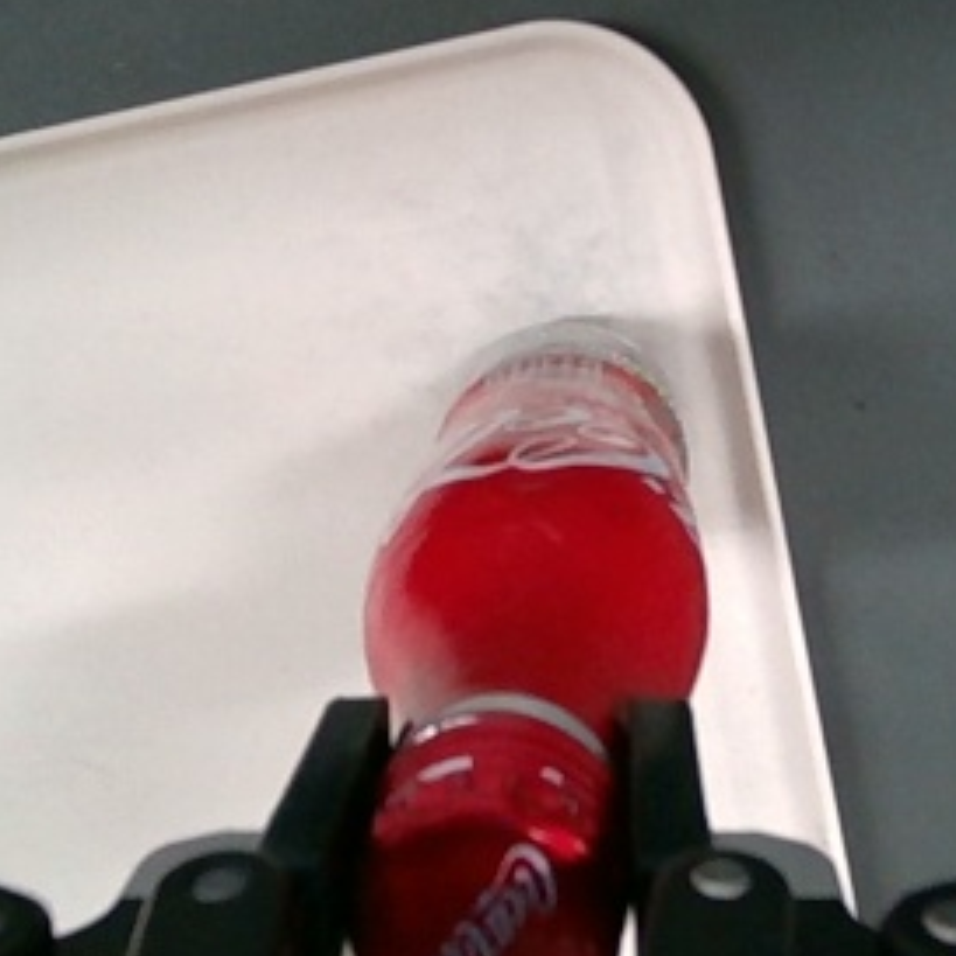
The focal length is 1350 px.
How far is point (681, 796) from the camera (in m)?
0.126
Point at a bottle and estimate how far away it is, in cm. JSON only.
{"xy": [537, 576], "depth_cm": 18.0}
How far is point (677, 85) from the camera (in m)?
0.292
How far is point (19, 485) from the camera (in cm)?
31.7
